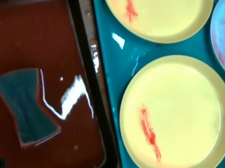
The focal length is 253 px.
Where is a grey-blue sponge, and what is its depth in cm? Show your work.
Location: (26, 104)
Edges: (14, 70), (39, 144)
Apparent span = √((39 - 14)² + (144 - 70)²) = 78 px
Physical span ≈ 9.5 cm
Distance = focal length × physical span / apparent span = 253 × 9.5 / 78 = 30.8 cm
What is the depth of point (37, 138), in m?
0.309
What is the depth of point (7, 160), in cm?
31.3
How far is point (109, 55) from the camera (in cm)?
37.0
